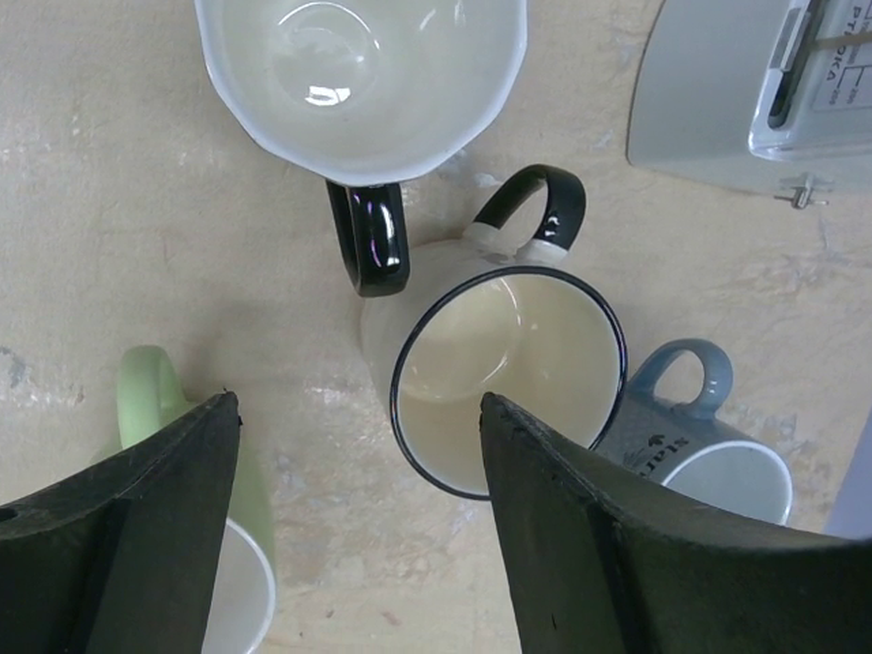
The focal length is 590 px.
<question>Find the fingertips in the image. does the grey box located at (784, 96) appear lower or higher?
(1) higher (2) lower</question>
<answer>(1)</answer>
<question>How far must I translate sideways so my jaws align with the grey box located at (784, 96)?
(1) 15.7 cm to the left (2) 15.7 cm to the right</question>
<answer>(2)</answer>
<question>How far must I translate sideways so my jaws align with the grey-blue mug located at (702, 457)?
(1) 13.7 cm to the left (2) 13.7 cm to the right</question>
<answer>(2)</answer>
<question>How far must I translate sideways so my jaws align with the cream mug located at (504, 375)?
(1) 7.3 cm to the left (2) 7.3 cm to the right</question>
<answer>(2)</answer>
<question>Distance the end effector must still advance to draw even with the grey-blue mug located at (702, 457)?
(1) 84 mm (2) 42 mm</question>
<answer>(2)</answer>
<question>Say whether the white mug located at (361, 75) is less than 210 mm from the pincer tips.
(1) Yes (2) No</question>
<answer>(1)</answer>
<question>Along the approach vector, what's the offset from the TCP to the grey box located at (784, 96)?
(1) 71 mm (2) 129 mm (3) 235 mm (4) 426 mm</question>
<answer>(2)</answer>
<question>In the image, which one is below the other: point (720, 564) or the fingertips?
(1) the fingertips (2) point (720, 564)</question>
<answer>(2)</answer>
